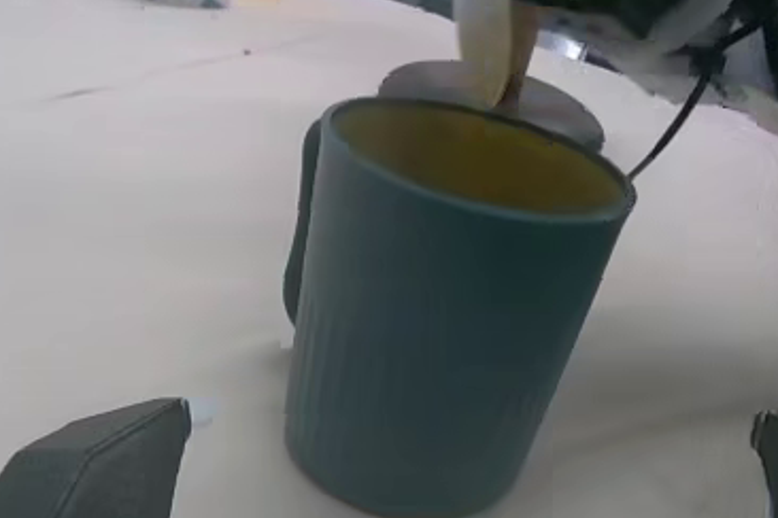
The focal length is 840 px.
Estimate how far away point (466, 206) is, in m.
0.179
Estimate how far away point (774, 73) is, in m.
0.292
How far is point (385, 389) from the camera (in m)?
0.206
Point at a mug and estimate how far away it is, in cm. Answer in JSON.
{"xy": [455, 232], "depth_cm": 18.2}
